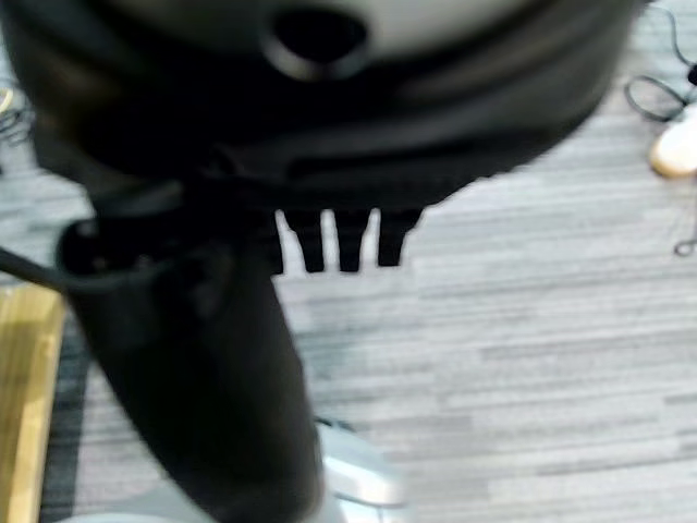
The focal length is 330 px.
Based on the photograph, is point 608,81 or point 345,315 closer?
point 608,81

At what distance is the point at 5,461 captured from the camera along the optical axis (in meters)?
0.411

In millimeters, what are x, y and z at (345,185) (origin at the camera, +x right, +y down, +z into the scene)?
(0, -14, 53)

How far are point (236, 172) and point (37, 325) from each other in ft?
2.011

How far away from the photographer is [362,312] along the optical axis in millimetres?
565

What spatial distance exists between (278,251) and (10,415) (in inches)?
23.35

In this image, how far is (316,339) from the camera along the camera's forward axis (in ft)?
1.825

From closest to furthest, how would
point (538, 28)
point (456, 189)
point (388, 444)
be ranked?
point (538, 28) → point (456, 189) → point (388, 444)

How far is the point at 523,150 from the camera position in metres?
0.051

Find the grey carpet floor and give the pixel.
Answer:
(523, 360)

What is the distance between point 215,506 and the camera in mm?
69

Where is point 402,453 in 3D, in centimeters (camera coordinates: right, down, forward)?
(8.2, 27.4, 49.7)

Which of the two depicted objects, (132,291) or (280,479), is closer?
(132,291)

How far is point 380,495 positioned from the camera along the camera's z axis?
250mm

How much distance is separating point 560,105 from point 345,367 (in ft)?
1.719

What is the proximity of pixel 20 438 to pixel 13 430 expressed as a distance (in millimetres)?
18

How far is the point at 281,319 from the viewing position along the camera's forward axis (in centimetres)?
6.3

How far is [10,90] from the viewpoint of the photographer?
751 millimetres
